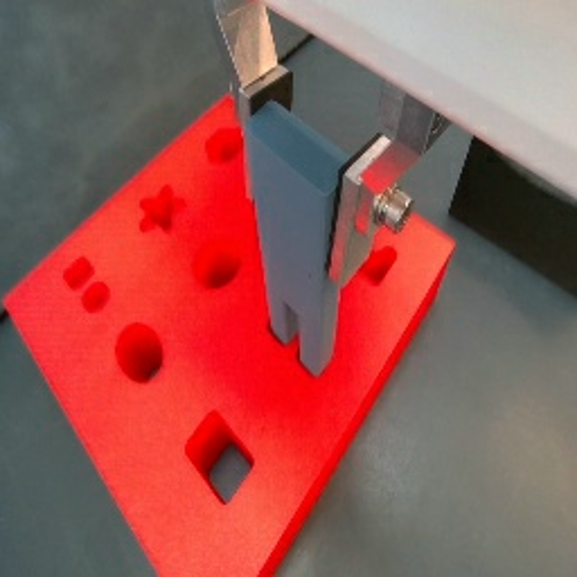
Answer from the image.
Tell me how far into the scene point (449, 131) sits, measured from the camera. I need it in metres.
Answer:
Estimated at 0.359 metres.
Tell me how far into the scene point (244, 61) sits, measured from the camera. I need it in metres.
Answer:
Estimated at 0.127 metres.
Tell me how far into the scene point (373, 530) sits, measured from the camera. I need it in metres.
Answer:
Estimated at 0.216 metres.
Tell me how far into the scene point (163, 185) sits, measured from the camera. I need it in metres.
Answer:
Estimated at 0.289 metres.
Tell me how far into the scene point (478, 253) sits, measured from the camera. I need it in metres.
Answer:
Estimated at 0.294 metres.
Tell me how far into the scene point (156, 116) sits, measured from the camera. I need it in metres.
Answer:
Estimated at 0.354 metres.
